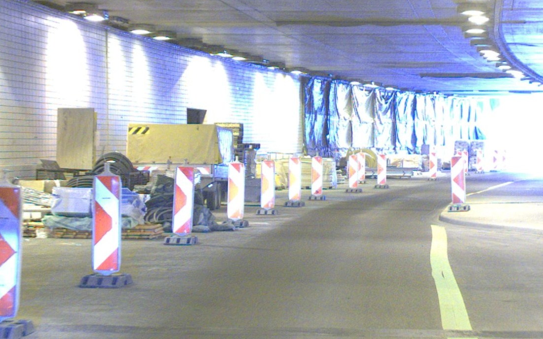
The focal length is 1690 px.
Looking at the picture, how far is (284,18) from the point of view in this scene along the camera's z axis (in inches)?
1554

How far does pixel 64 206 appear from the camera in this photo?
99.0 ft

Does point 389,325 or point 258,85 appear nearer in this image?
point 389,325

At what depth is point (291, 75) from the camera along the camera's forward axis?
64808mm

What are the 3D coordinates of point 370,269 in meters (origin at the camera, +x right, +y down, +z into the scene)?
(1.24, 1.24, 21.08)

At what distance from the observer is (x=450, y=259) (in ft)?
75.0

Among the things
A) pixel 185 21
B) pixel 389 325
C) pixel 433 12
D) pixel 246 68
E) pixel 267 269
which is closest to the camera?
pixel 389 325

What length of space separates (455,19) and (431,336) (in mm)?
26782

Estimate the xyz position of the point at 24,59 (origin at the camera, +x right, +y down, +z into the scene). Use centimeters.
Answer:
(-480, -213, 3307)

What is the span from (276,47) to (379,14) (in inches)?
539

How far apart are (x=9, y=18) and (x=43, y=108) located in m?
2.87

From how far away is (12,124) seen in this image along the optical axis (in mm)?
32118

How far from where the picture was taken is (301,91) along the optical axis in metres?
66.8

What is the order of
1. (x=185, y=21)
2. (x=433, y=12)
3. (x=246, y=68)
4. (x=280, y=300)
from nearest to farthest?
1. (x=280, y=300)
2. (x=433, y=12)
3. (x=185, y=21)
4. (x=246, y=68)

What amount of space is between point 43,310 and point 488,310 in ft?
13.6

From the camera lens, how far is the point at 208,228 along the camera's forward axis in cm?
2922

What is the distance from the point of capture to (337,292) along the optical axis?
57.7 feet

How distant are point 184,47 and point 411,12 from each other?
12301 millimetres

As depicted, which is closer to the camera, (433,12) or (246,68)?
(433,12)

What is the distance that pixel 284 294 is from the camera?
17.3 meters

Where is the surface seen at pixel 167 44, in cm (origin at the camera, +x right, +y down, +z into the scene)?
(-286, -341, 4638)

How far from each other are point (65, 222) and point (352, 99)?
5060 centimetres
